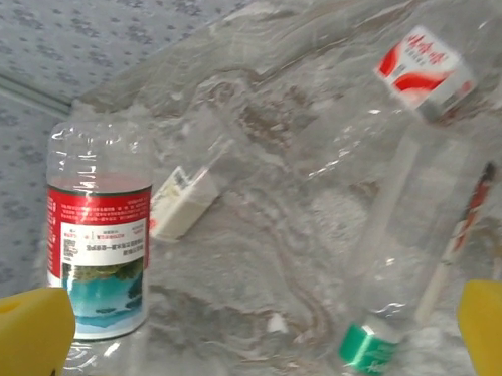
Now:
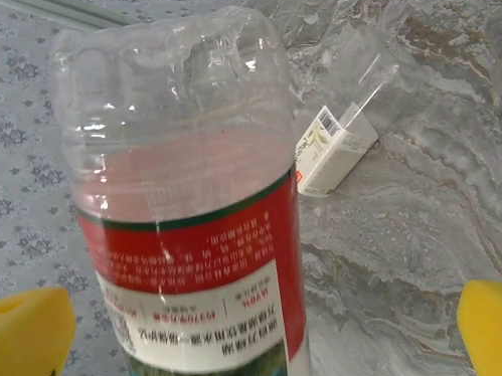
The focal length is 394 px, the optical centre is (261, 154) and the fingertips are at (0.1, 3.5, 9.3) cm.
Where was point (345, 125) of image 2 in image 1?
[193, 182]
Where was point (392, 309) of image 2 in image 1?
[221, 331]
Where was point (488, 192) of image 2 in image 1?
[288, 235]
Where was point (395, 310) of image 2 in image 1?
[223, 332]
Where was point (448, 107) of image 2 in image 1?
[267, 173]
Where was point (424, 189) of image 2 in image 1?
[248, 234]
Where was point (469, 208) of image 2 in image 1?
[276, 247]
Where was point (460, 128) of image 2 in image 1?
[273, 189]
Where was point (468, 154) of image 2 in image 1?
[277, 207]
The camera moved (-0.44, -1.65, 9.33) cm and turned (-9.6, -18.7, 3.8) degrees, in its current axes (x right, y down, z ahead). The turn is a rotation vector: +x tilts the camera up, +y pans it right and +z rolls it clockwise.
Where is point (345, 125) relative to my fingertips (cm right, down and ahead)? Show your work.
Same point in image 1: (193, 182)
Lens distortion: small
Without the rotation = (193, 182) rotated by (9.6, 18.7, -3.8) degrees = (323, 115)
Shift in x = 323 - 345 = -22 px
Pixels from centre = 323 - 261 = 62 px
Depth = (focal length · move right - pixels from centre · move ahead) / shift = (394 · (-0.44) - 62 · 9.33) / (-22) = (-173.36 - 578.46) / (-22) = -751.82 / (-22) = 34.2 cm
Right of the camera = (x - centre x) · depth / focal length = (345 - 261) · 34.2 / 394 = 7.3 cm
Down from the camera = (y - centre y) · depth / focal length = (125 - 154) · 34.2 / 394 = -2.5 cm
Offset = (right, down, depth) - fingertips = (7.3, -2.5, 34.2) - (0.1, 3.5, 9.3) = (7.2, -6.0, 24.9) cm
If I closed now, would that point be between the fingertips? no
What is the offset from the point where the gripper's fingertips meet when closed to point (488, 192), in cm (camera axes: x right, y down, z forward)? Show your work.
Same point in image 1: (288, 235)
Lens distortion: small
Without the rotation = (288, 235) rotated by (9.6, 18.7, -3.8) degrees = (427, 165)
Shift in x = 427 - 488 = -61 px
Pixels from centre = 427 - 261 = 166 px
Depth = (focal length · move right - pixels from centre · move ahead) / shift = (394 · (-0.44) - 166 · 9.33) / (-61) = (-173.36 - 1548.78) / (-61) = -1722.14 / (-61) = 28.2 cm
Right of the camera ≈ 16.4 cm
Down from the camera ≈ 2.8 cm
Offset = (right, down, depth) - fingertips = (16.4, 2.8, 28.2) - (0.1, 3.5, 9.3) = (16.3, -0.7, 18.9) cm
If I closed now, would that point be between the fingertips? no
